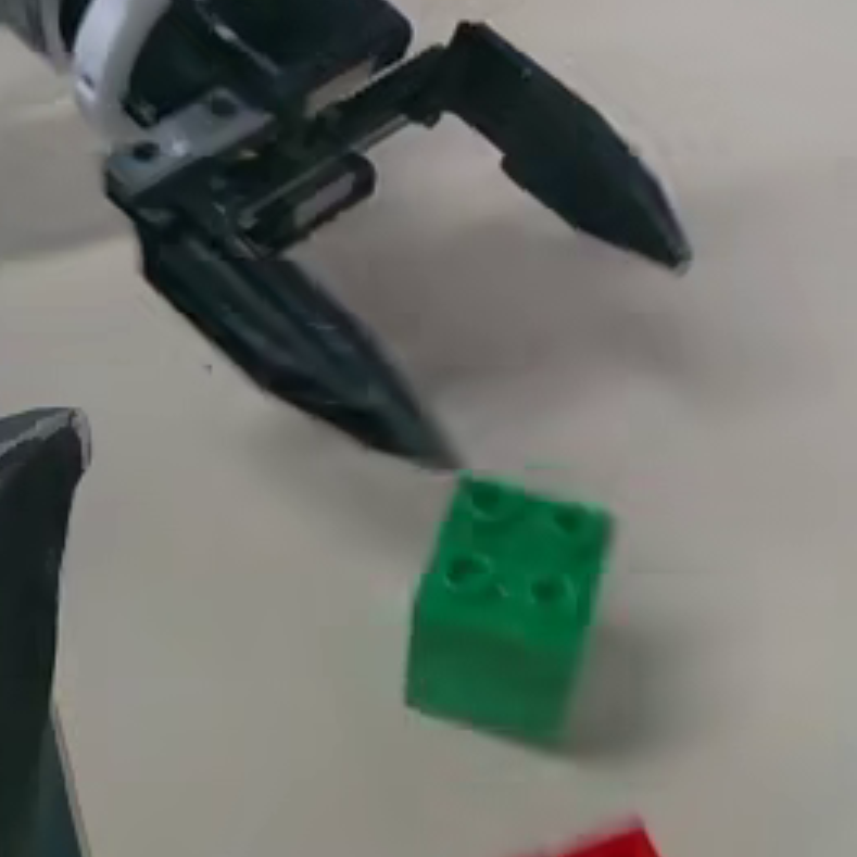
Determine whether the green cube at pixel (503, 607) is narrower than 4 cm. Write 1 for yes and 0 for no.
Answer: 1
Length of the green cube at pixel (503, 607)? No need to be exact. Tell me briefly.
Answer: That's around 4 cm.
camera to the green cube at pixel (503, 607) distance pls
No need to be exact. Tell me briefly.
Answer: Around 23 cm.
